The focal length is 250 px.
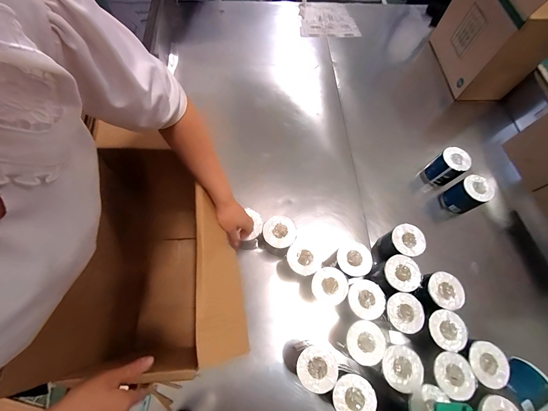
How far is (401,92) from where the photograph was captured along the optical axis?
123.4cm

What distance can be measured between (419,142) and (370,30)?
72.7 centimetres

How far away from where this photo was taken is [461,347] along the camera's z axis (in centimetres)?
58.2

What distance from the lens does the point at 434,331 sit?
59.0 centimetres

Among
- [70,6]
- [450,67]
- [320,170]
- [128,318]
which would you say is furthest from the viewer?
[450,67]

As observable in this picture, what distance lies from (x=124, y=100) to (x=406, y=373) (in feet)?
2.437

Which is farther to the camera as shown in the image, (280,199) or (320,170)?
(320,170)

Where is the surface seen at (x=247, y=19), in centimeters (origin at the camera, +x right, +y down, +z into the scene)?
(-12.4, -88.0, 116.6)

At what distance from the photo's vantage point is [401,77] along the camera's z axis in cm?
124.9

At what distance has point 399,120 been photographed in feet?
3.954

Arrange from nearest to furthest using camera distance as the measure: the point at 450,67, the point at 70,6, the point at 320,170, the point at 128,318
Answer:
the point at 70,6 < the point at 128,318 < the point at 320,170 < the point at 450,67

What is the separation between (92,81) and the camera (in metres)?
0.244

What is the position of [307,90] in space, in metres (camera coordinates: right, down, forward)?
(0.145, -0.502, 1.076)

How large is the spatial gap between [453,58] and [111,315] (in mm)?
1566

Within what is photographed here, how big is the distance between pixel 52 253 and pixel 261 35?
1.253 m

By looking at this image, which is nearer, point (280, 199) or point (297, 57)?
point (280, 199)

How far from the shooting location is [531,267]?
2.607 ft

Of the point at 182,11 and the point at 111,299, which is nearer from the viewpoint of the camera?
the point at 111,299

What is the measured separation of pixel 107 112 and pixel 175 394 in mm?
687

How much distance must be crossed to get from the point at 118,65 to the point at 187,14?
4.103ft

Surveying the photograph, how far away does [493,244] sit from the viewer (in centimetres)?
83.6

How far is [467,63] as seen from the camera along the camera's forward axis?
100.8cm

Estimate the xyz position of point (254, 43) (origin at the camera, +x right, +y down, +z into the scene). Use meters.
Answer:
(-0.094, -0.773, 1.176)
